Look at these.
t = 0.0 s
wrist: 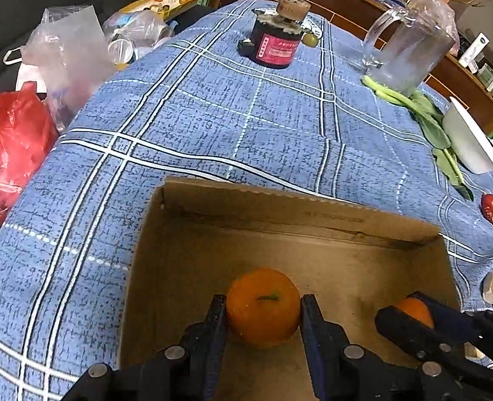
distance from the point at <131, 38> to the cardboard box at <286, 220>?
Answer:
Approximately 76.7 centimeters.
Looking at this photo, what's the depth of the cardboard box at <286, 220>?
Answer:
Approximately 15.4 centimeters.
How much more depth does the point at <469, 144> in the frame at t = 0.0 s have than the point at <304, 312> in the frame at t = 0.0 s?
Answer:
Approximately 17.0 centimeters.
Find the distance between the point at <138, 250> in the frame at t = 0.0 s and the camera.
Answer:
Approximately 10.7 centimeters.
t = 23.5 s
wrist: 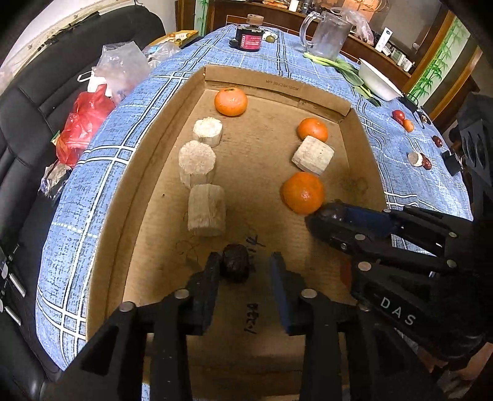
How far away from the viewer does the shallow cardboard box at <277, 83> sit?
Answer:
Approximately 19.6 centimeters.
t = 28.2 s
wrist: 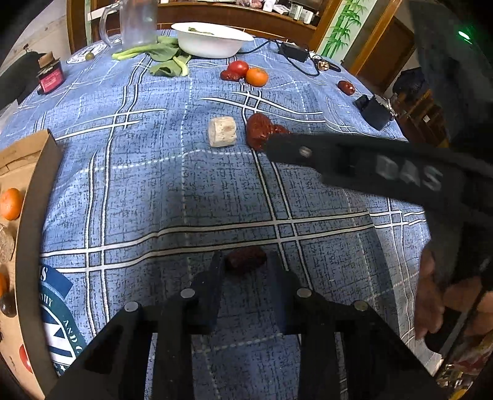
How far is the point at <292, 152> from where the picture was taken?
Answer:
Approximately 10.0 centimeters.
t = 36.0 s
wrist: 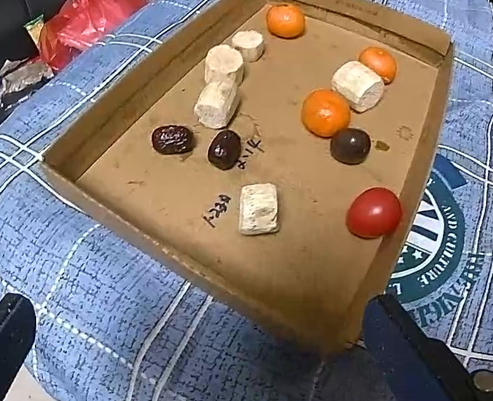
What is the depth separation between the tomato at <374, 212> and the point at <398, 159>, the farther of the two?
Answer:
Approximately 5.3 centimeters.
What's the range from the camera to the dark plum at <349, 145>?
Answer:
Approximately 24.8 centimeters.
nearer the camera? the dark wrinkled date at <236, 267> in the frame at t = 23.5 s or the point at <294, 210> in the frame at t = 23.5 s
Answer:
The dark wrinkled date at <236, 267> in the frame at t = 23.5 s.
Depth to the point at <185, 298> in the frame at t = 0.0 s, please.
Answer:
Approximately 13.0 centimeters.
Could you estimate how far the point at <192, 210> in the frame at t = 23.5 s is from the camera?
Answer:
Approximately 11.7 centimeters.
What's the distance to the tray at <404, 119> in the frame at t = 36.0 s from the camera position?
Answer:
Approximately 29.0 centimeters.
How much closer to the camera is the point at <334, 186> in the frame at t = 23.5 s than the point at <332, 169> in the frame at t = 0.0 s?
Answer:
2.9 centimeters.
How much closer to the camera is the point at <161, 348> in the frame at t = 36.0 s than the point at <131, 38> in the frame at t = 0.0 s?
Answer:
42.6 centimeters.
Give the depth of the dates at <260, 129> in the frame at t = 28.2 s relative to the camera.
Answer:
Approximately 16.4 centimeters.
